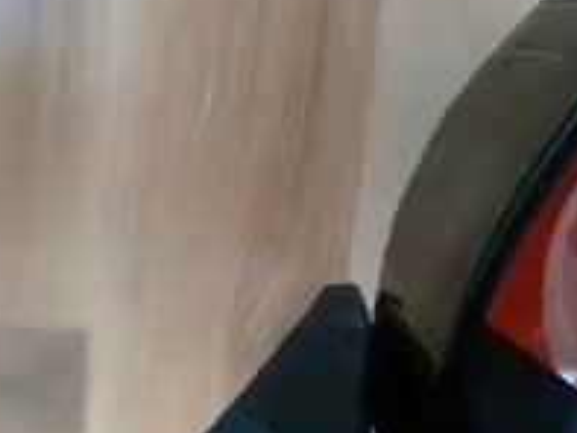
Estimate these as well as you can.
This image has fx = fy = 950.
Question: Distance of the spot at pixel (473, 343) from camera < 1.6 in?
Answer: No

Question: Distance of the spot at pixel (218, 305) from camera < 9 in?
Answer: Yes

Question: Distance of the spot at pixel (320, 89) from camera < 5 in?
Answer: No

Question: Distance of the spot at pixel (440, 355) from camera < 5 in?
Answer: Yes

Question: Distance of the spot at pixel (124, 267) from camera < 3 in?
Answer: No

